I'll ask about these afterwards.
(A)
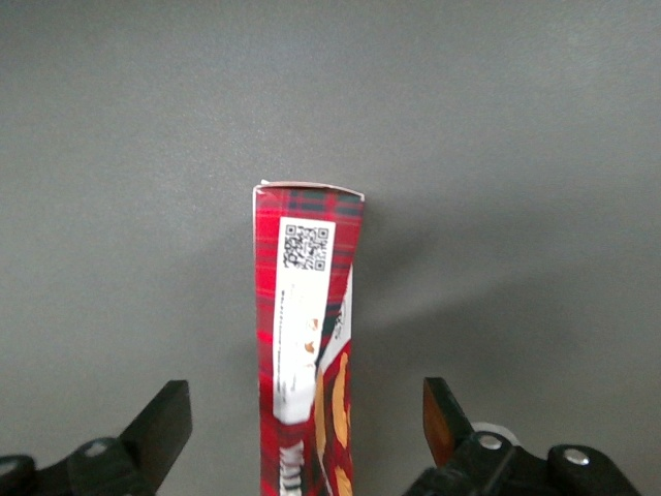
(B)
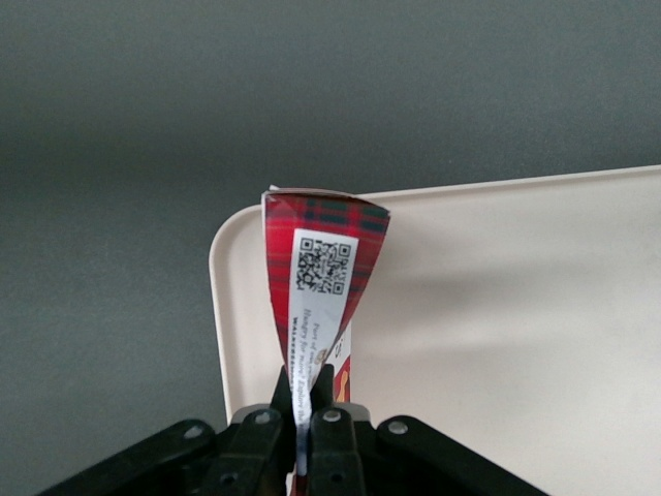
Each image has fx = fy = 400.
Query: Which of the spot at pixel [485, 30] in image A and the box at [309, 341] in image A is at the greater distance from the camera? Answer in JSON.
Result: {"result": "spot at pixel [485, 30] in image A"}
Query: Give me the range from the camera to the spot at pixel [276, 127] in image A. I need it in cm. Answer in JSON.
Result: {"result_cm": 23.4}
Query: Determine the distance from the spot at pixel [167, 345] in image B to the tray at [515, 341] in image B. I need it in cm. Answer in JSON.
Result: {"result_cm": 22.4}
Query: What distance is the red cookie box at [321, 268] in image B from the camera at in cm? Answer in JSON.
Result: {"result_cm": 11.6}
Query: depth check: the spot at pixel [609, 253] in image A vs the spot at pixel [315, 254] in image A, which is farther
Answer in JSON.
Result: {"result": "spot at pixel [609, 253] in image A"}
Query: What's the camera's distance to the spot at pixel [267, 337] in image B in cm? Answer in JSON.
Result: {"result_cm": 25.0}
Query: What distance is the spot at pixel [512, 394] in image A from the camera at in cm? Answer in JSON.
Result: {"result_cm": 25.8}
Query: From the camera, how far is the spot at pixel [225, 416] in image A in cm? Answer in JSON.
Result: {"result_cm": 26.0}
